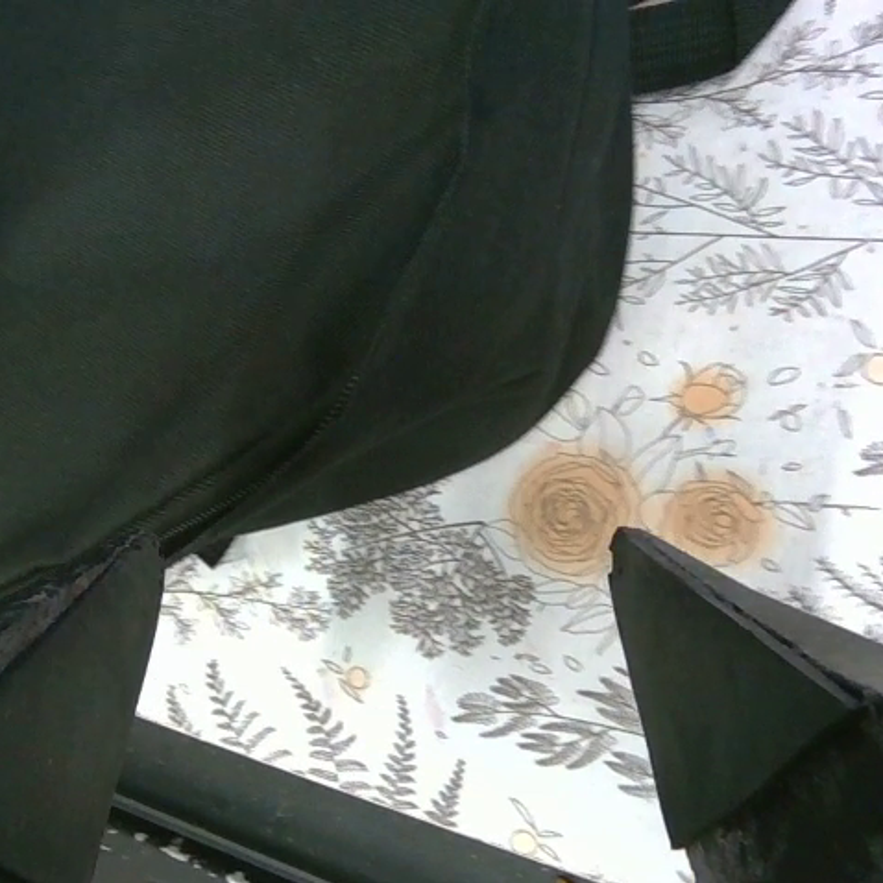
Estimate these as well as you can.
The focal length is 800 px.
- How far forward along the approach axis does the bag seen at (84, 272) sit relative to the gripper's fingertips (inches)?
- 3.3 in
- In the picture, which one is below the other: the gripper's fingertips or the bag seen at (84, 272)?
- the gripper's fingertips
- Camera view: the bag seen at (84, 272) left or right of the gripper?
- left
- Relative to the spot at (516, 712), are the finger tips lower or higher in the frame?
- higher
